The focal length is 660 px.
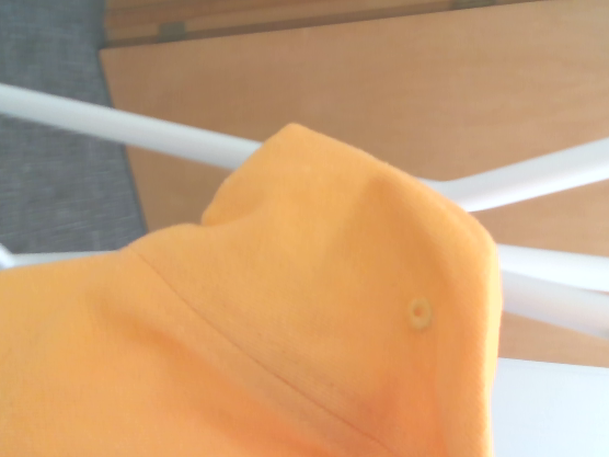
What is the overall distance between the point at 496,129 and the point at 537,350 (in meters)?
0.63

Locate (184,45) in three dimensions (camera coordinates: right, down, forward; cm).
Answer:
(-37.1, -56.6, 207.1)

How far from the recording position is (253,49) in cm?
198.8

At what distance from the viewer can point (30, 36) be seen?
1.93 meters

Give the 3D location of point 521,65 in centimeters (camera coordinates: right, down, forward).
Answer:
(56.5, -42.4, 174.1)

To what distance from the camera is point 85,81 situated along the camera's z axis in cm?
213.3

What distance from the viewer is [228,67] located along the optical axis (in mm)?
2036

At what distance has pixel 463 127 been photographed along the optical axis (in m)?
1.84

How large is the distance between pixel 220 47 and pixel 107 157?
53.1cm

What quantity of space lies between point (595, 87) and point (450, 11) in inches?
16.36

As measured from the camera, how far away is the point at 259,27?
2001mm

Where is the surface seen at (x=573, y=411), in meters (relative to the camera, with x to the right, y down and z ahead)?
(0.701, 0.477, 1.740)

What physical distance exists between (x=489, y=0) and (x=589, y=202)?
1.969ft

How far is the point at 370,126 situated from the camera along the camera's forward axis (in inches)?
76.09

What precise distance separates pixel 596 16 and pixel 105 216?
1.55m

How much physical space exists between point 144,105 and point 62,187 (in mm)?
387

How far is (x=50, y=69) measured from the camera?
6.563 feet

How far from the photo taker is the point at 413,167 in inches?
76.08
